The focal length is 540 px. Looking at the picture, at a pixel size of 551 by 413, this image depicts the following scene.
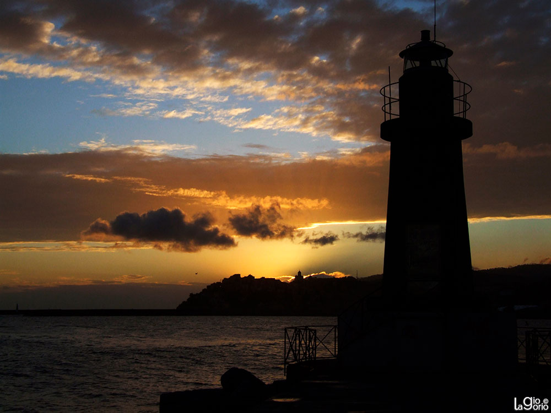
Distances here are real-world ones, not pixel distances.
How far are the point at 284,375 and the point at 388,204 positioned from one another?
20.4m

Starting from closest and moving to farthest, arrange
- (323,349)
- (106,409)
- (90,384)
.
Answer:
(106,409), (90,384), (323,349)

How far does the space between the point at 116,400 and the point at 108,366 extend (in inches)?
664

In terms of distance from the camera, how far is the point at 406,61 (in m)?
17.9

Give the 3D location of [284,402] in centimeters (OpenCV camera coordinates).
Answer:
(19, 405, 1118)

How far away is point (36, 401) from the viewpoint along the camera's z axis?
2836 cm

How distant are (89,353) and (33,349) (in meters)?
11.5

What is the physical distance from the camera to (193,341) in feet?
247

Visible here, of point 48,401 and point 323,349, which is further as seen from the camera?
point 323,349

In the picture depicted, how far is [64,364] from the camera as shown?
46188 millimetres

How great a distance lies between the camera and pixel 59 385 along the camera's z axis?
33875mm

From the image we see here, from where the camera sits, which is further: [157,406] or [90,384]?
[90,384]

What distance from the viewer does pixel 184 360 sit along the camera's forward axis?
154ft

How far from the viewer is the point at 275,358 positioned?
158ft

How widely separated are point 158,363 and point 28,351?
23927 millimetres

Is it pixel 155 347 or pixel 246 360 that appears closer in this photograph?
pixel 246 360

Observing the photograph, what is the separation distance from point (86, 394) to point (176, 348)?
101 feet

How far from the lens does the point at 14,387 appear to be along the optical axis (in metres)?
33.5

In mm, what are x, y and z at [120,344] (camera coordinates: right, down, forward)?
(-20064, 17918, 70438)

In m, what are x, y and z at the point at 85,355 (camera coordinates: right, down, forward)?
(-19.27, 15.13, 55.09)

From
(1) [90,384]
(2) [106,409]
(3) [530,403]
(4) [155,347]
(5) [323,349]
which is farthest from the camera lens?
(4) [155,347]

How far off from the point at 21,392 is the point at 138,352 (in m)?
26.0

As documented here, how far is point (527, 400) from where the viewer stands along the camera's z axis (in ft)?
37.8
